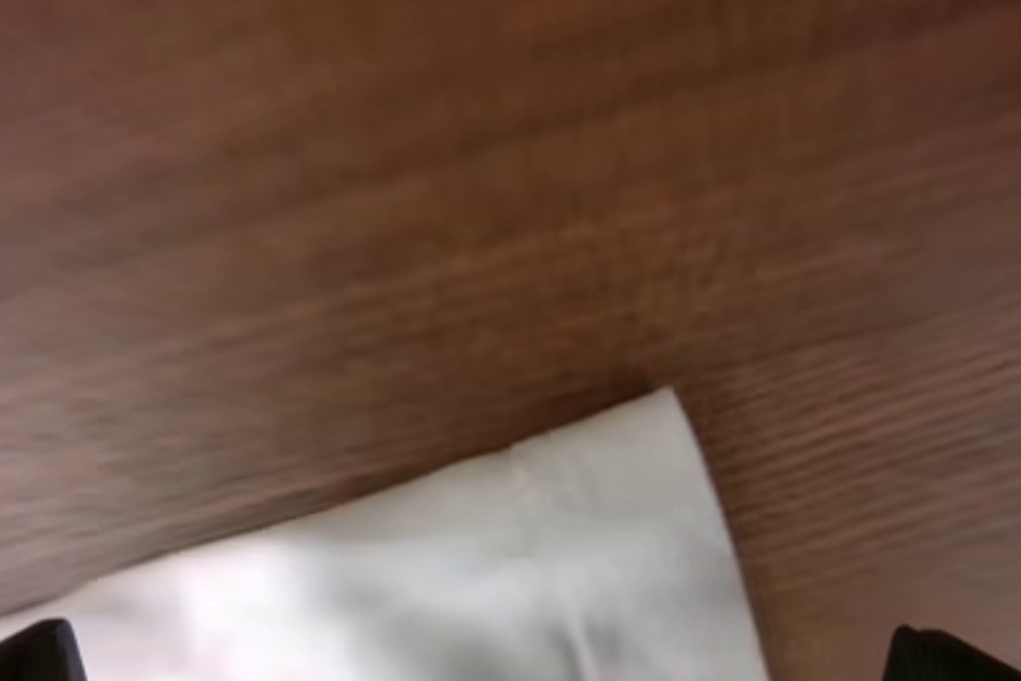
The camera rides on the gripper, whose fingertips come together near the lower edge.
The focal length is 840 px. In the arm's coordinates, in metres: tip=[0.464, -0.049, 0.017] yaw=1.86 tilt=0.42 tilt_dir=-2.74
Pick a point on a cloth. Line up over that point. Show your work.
Cloth: pixel (461, 654)
Where the gripper would land: (511, 589)
Gap right in the picture ≈ -0.007 m
Gap up in the picture ≈ -0.010 m
Picture right, in the arm's axes = (cos(yaw), sin(yaw)) = (cos(1.86), sin(1.86)) = (-0.285, 0.958)
Picture up, in the arm's axes = (-sin(yaw), cos(yaw)) = (-0.958, -0.285)
Move = gap right · picture right + gap up · picture up = -0.007 · (-0.285, 0.958) + (-0.010) · (-0.958, -0.285) = (0.012, -0.004) m
New position = tip + move = (0.464, -0.049) + (0.012, -0.004) = (0.476, -0.053) m
Distance to move = √(0.012² + (-0.004)²) = 0.013 m
Lined up already (within 0.02 m)? 0.013 < 0.02, so yes
